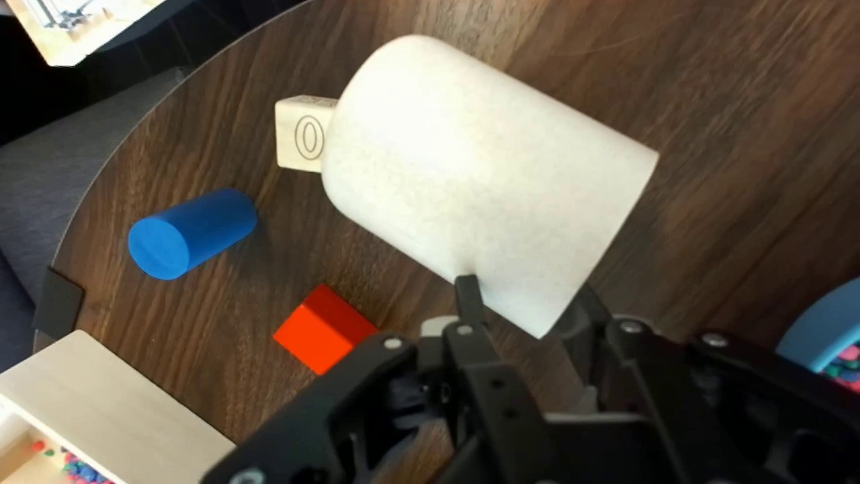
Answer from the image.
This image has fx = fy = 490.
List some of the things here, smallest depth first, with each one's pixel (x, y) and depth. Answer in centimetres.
blue cylinder: [166, 245], 21.6 cm
wooden number block: [302, 122], 21.8 cm
red block: [324, 328], 25.5 cm
wooden box: [74, 394], 29.2 cm

